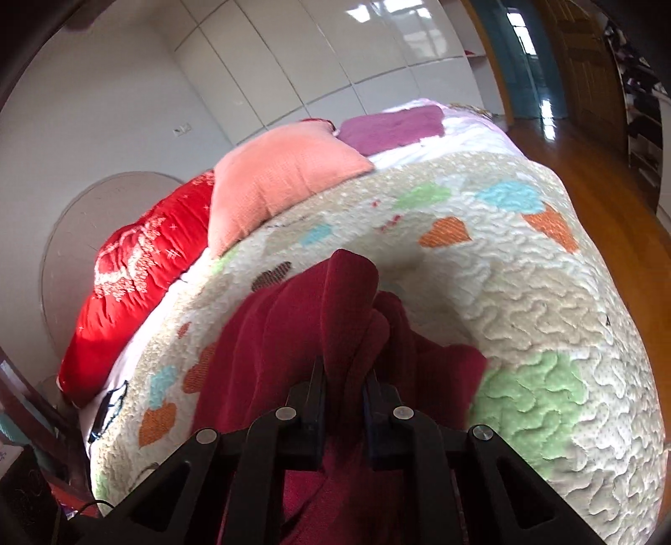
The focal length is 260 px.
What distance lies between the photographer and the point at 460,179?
333 millimetres

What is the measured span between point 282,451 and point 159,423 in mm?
358

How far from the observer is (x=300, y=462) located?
6.2cm

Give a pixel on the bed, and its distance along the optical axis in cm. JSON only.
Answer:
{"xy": [524, 294], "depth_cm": 17.9}

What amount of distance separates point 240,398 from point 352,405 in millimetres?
94

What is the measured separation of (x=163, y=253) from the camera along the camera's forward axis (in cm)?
59.4

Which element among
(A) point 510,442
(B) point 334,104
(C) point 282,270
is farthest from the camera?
(B) point 334,104

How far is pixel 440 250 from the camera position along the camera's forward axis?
0.263 m

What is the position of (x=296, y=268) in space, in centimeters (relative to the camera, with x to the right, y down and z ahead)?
(-6.1, -4.4, 37.9)

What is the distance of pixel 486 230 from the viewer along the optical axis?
24.9cm

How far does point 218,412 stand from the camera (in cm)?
16.4

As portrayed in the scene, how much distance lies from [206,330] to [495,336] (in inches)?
15.99

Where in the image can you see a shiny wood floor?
(608, 189)

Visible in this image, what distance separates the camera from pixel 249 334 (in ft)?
0.577

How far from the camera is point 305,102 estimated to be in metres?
1.586

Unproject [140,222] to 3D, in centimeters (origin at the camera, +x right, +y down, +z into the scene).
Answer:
(-84.0, -32.4, 83.8)

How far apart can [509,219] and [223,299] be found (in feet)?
1.500

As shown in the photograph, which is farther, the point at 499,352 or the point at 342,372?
the point at 499,352

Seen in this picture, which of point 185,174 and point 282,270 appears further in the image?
point 185,174
